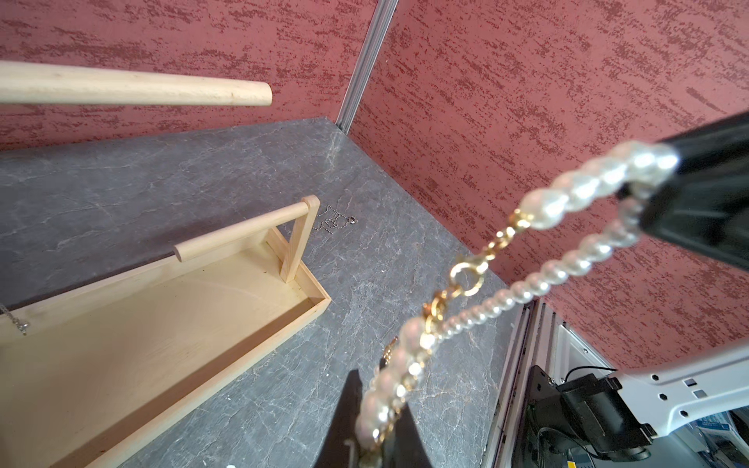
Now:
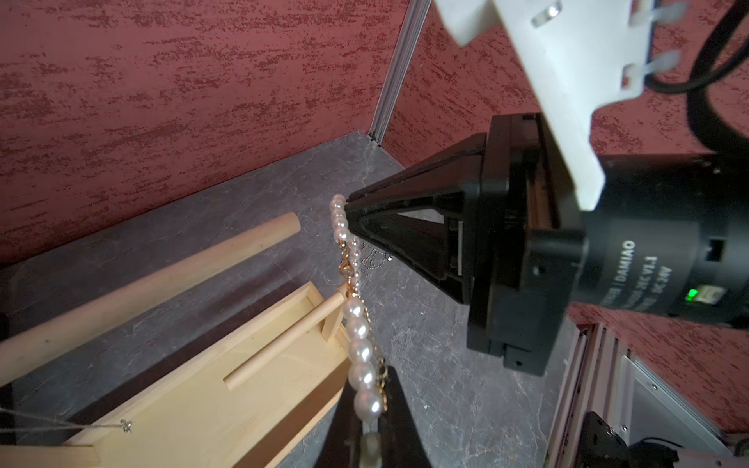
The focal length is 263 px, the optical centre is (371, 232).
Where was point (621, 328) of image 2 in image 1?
[557, 301]
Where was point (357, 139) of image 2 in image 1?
[324, 124]
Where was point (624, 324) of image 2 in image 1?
[559, 296]
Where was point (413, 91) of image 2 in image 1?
[379, 85]
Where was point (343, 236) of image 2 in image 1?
moved
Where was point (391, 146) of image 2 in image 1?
[356, 137]
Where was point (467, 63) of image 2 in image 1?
[426, 60]
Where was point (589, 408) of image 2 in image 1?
[533, 364]
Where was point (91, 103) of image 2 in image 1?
out of view
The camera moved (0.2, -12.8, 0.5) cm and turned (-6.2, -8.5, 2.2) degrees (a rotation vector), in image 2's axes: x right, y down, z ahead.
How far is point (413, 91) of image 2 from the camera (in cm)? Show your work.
Same point in image 1: (379, 85)
Lens distortion: small, but non-square pixels can throw off triangulation
Depth ≈ 68.0 cm
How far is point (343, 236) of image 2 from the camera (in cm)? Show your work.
Same point in image 1: it moved, so can't triangulate
Depth ≈ 15.1 cm
